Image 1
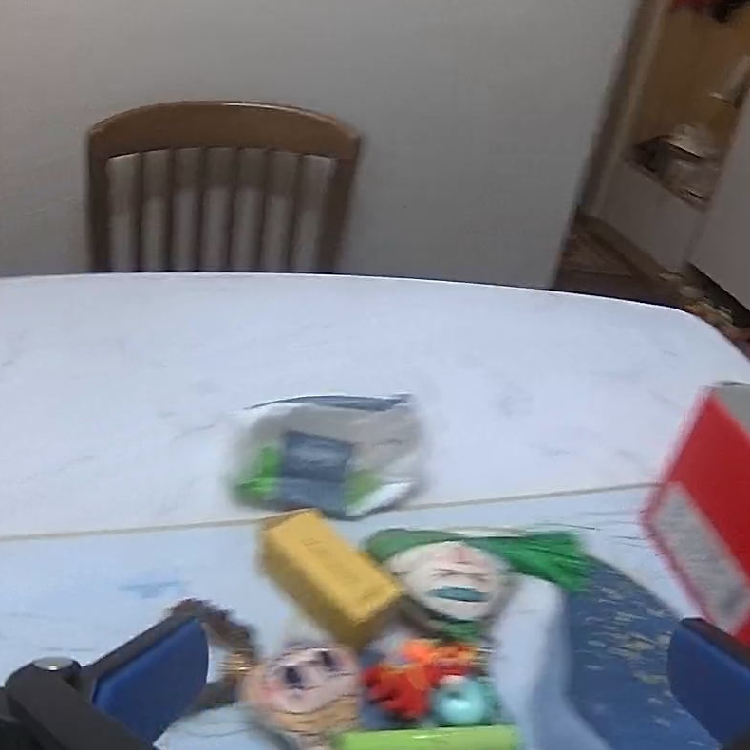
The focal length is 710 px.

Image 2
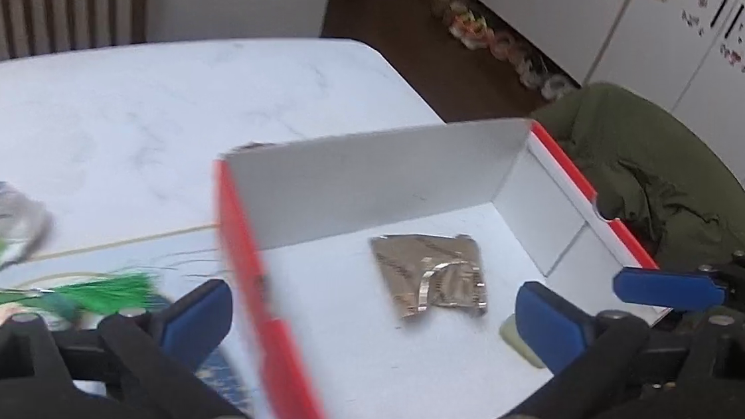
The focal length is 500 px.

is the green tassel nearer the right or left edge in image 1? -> Right
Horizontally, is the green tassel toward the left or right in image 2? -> Left
